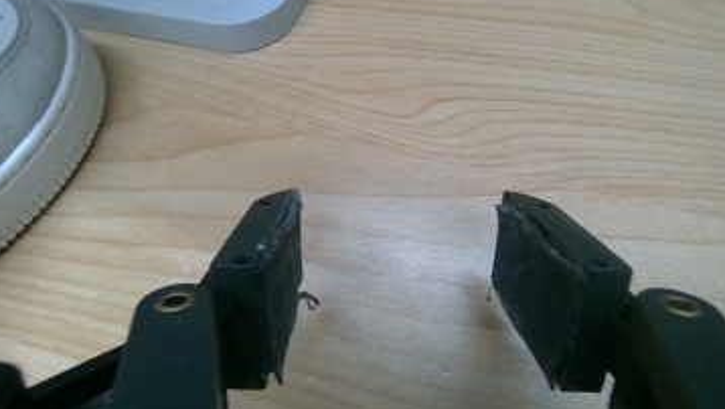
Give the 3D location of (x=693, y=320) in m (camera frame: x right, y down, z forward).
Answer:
(0.046, 0.016, 0.061)

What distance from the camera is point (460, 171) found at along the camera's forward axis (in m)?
0.135

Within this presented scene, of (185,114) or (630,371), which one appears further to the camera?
(185,114)

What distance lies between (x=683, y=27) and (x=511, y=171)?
0.315 feet

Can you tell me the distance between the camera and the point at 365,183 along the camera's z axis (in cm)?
13.5

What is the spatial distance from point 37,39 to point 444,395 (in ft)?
0.509

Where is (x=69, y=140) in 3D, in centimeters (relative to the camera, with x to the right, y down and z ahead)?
(-9.1, -2.0, 13.6)

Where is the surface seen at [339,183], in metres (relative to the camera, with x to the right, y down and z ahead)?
(-0.007, -0.006, 0.136)

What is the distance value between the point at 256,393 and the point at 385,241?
0.051 meters

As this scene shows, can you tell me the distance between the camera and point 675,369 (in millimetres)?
52

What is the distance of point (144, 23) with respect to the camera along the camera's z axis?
0.172 m

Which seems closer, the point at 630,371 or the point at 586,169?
the point at 630,371

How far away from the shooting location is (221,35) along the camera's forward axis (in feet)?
0.539

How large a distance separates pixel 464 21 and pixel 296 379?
14.2 cm

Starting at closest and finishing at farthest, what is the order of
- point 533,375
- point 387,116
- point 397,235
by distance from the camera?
point 533,375
point 397,235
point 387,116

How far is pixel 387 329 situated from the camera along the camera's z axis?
11.2cm

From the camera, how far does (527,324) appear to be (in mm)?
84

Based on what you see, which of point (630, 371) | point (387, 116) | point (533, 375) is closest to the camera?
point (630, 371)

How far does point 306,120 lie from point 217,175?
0.035 metres

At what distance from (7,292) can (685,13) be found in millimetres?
247

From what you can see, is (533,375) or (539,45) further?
(539,45)

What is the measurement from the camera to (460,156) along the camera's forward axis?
138 mm

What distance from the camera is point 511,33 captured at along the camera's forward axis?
0.544 feet
